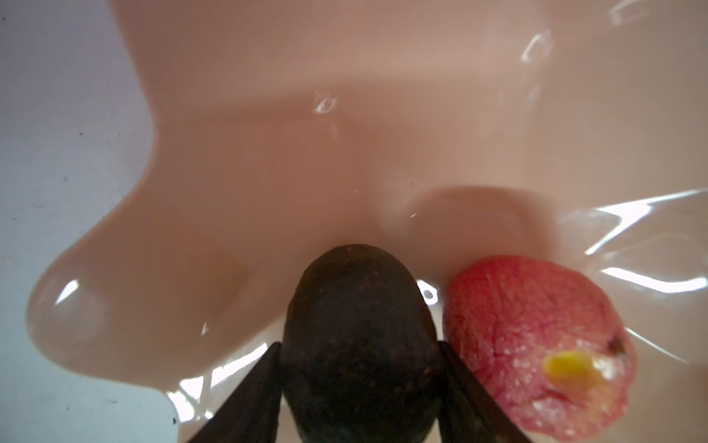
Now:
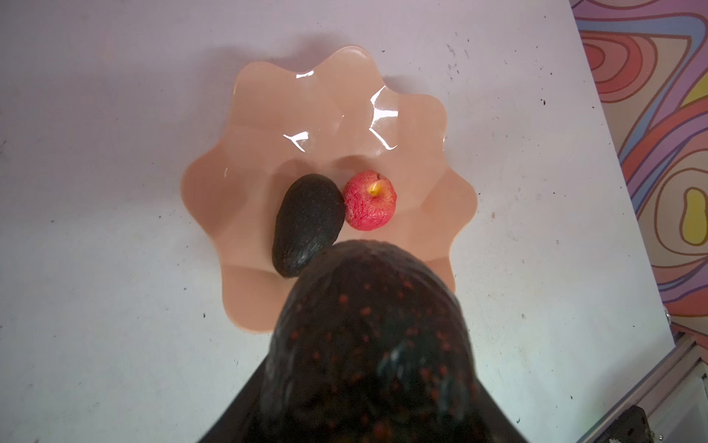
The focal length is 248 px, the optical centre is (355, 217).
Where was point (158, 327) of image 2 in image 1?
[99, 426]
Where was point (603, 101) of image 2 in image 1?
out of view
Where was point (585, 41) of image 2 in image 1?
out of view
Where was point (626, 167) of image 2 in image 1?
out of view
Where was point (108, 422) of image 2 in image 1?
out of view
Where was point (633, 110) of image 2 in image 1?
out of view
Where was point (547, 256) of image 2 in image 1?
out of view
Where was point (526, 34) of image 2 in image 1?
out of view
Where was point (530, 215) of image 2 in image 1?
out of view
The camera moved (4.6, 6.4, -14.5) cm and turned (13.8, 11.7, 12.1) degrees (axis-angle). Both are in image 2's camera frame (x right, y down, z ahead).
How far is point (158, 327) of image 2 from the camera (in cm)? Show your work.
Same point in image 1: (99, 426)
Lens distortion: small, but non-square pixels can throw off triangulation
Depth by eye ≈ 21.6 cm
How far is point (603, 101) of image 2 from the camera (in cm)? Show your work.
Same point in image 1: out of view, so can't triangulate
Depth by eye ≈ 50.7 cm
